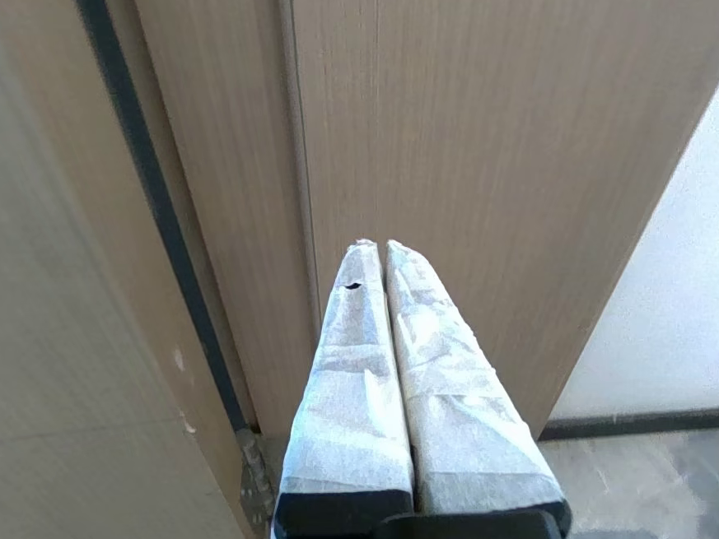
Prompt: How far is point [417, 16] from me, looking through this camera in cm?
Response: I'd estimate 21.3 cm.

Prompt: How far is point [26, 395] from me, looking through this camera in cm?
Response: I'd estimate 27.6 cm.

Prompt: How far is point [392, 102] from me, looking through this camera in cm?
Response: I'd estimate 23.7 cm.

Prompt: How far is point [193, 252] from me, looking through this camera in cm?
Response: I'd estimate 31.2 cm.

Prompt: How far is point [654, 91] from me, looking through this camera in cm?
Response: I'd estimate 24.4 cm.

Prompt: How far is point [56, 108] from me, looking through this camera in cm?
Response: I'd estimate 18.6 cm.

Prompt: need distance point [193, 252] to point [392, 102]
Measure in cm.
Response: Straight line: 14.8 cm.

